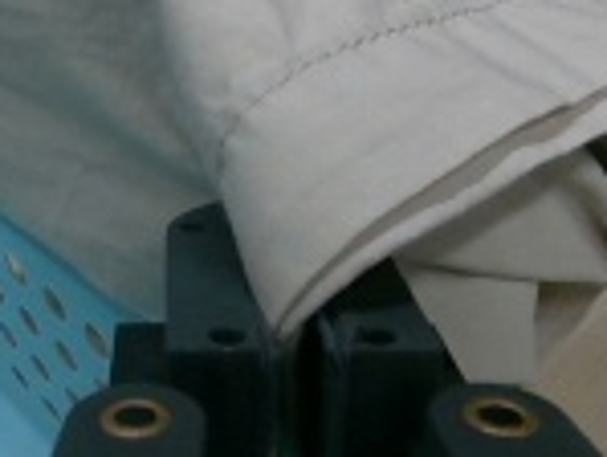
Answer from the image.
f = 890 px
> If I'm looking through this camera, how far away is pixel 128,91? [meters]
about 0.117 meters
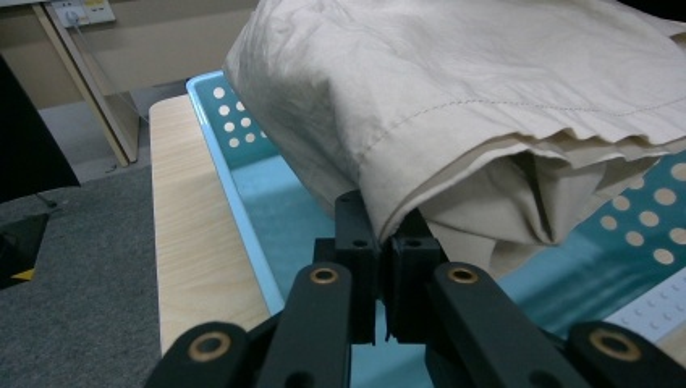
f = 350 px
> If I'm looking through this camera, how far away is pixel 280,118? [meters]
about 0.132 meters
